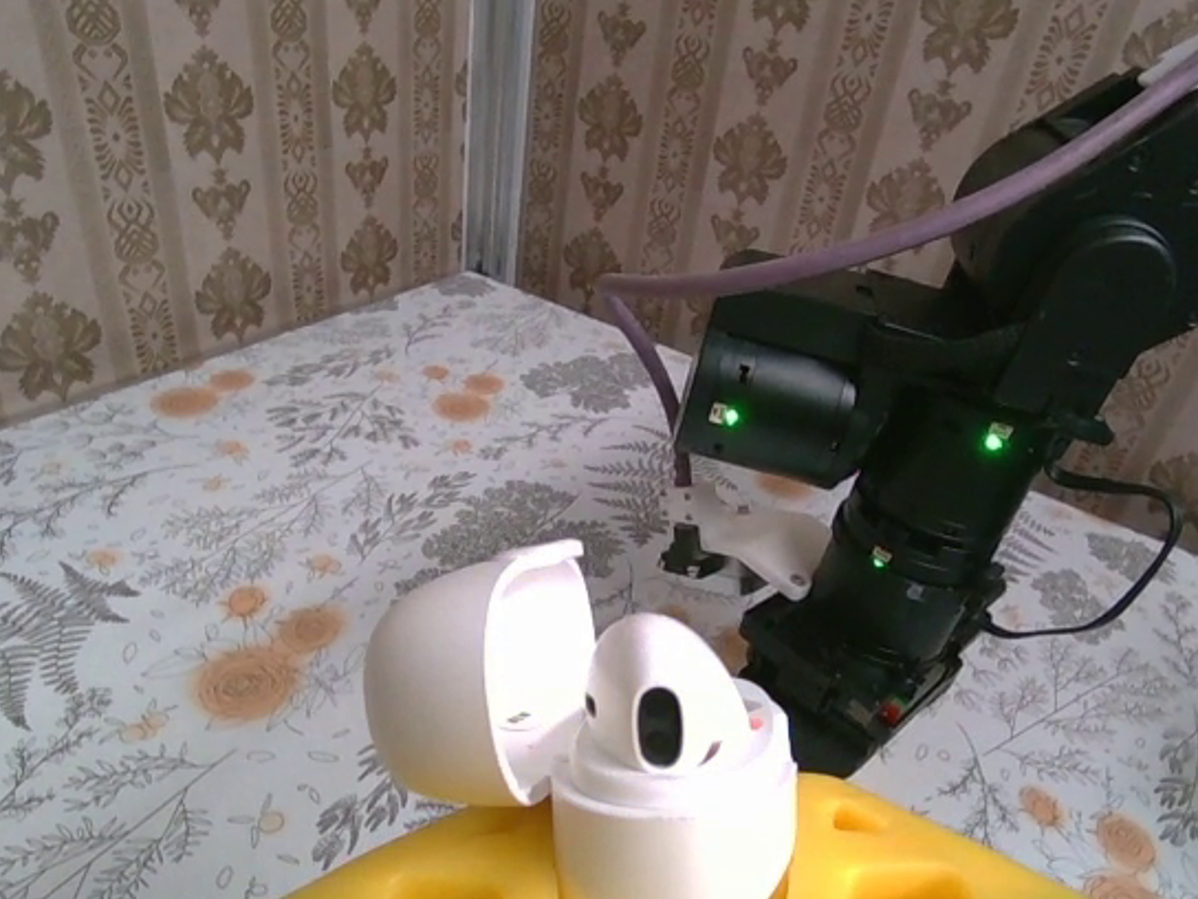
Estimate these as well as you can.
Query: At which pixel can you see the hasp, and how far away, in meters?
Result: I don't see the hasp anywhere in the frame.
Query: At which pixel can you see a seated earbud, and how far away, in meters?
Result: column 661, row 719, 0.068 meters
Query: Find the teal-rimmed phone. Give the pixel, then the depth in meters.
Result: I'd need a view that shows the teal-rimmed phone, and this one doesn't.
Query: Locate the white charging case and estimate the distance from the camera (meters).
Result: column 661, row 867, 0.064 meters
